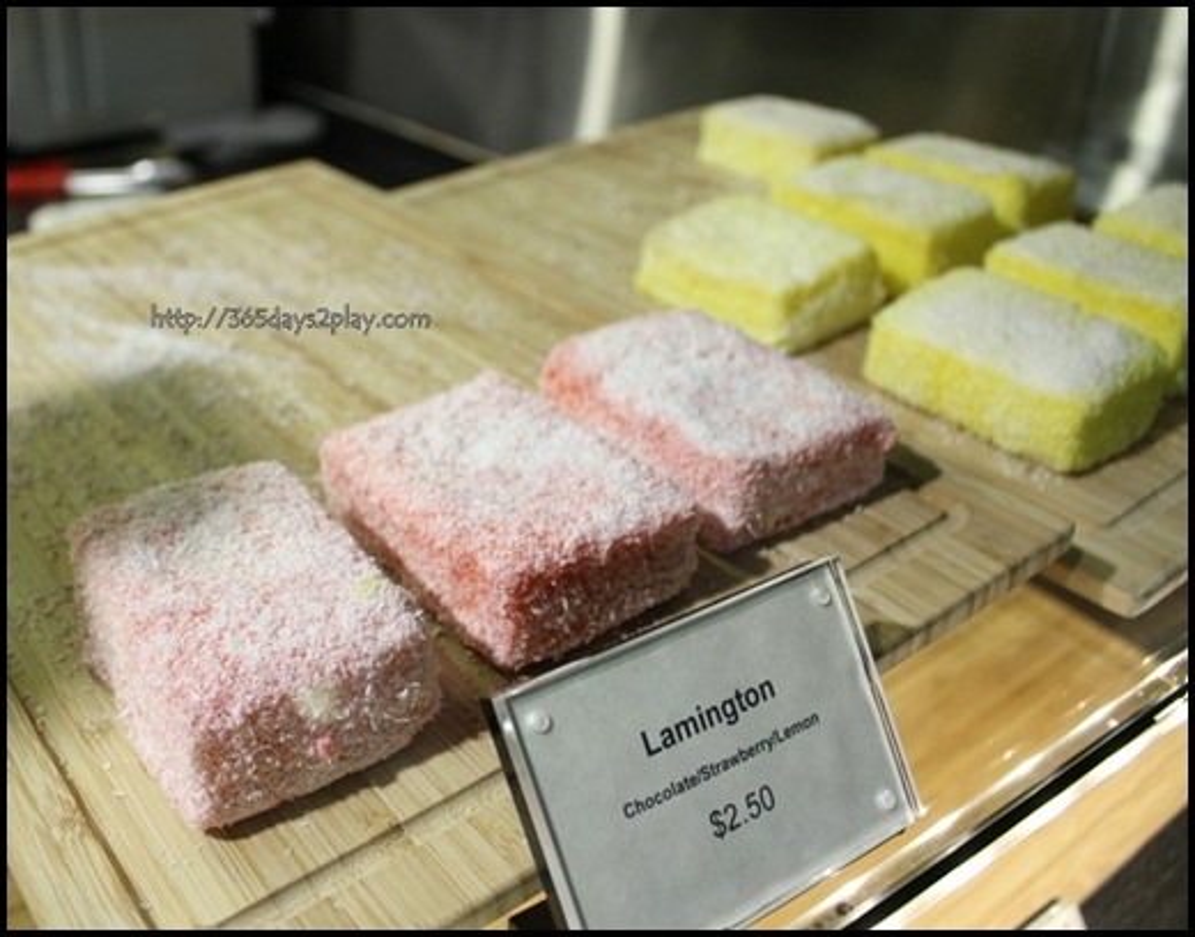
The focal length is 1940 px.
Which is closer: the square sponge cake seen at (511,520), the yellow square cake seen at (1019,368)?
square sponge cake

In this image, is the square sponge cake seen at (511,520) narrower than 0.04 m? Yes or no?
No.

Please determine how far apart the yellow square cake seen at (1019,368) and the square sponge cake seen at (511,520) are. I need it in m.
0.169

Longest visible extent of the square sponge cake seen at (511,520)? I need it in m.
0.083

